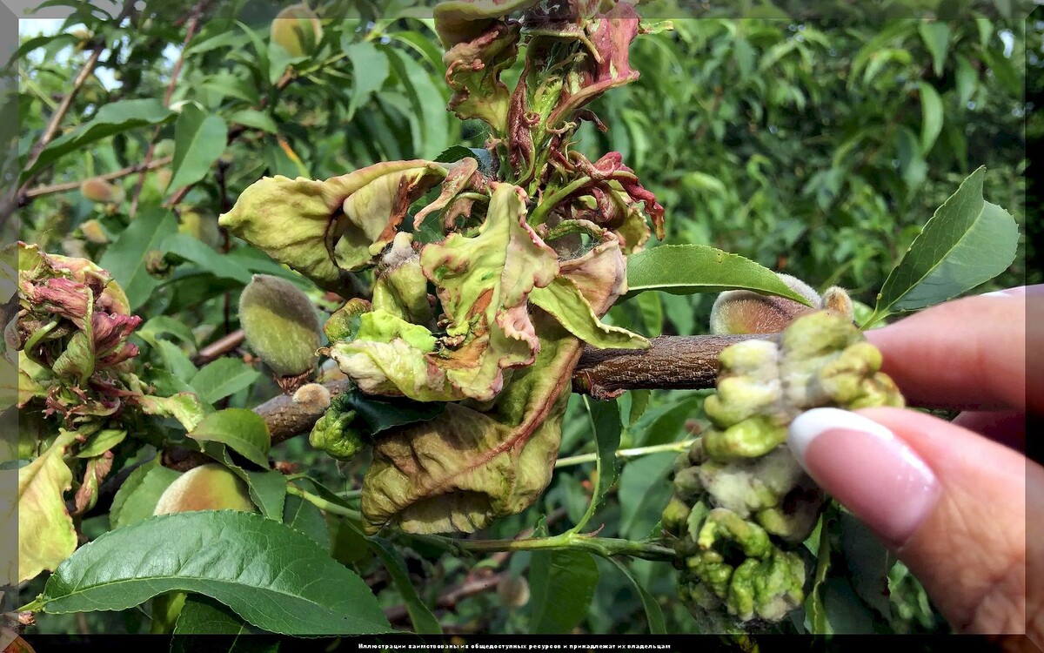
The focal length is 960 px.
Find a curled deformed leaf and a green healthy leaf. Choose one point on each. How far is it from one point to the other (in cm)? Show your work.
Curled deformed leaf: at (330, 216), depth ≈ 12.8 cm
Green healthy leaf: at (218, 573), depth ≈ 13.3 cm
Offset across the image ≈ 5.2 cm
Depth offset = 13.3 − 12.8 = 0.5 cm
Total distance = √(offset across the image² + depth offset²) = √(5.2² + 0.5²) = 5.2 cm
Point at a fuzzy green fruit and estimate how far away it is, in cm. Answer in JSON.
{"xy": [204, 492], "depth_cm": 14.9}
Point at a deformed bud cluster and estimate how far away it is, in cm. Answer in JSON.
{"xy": [759, 470], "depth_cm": 10.7}
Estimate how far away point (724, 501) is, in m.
0.107
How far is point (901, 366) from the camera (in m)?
0.128
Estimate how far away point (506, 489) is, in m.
0.123
